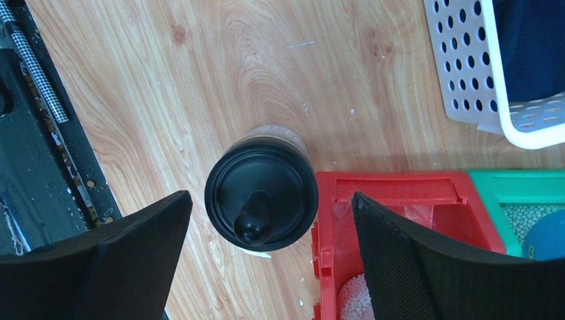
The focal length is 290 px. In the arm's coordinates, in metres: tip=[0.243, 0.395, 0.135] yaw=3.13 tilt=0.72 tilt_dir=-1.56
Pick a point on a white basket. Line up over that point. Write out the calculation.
White basket: at (528, 121)
Where the gripper would land: (268, 195)
Error right in the image ≈ 0.168 m
Error up in the image ≈ 0.039 m
Image right, in the arm's axes = (cos(yaw), sin(yaw)) = (cos(3.13), sin(3.13)) = (-1.000, 0.012)
Image up, in the arm's axes = (-sin(yaw), cos(yaw)) = (-0.012, -1.000)
Move = error right × image right + error up × image up = 0.168 × (-1.000, 0.012) + 0.039 × (-0.012, -1.000) = (-0.168, -0.037) m
Target = tip + move = (0.243, 0.395) + (-0.168, -0.037) = (0.075, 0.358) m
Distance to move = √((-0.168)² + (-0.037)²) = 0.172 m
Lined up before the move (within 0.02 m)? 0.172 ≥ 0.02, so no
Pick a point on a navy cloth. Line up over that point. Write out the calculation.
Navy cloth: at (530, 19)
Where the gripper would land: (268, 195)
Error right in the image ≈ 0.167 m
Error up in the image ≈ 0.105 m
Image right, in the arm's axes = (cos(yaw), sin(yaw)) = (cos(3.13), sin(3.13)) = (-1.000, 0.012)
Image up, in the arm's axes = (-sin(yaw), cos(yaw)) = (-0.012, -1.000)
Move = error right × image right + error up × image up = 0.167 × (-1.000, 0.012) + 0.105 × (-0.012, -1.000) = (-0.168, -0.103) m
Target = tip + move = (0.243, 0.395) + (-0.168, -0.103) = (0.075, 0.292) m
Distance to move = √((-0.168)² + (-0.103)²) = 0.197 m
Lined up before the move (within 0.02 m)? 0.197 ≥ 0.02, so no
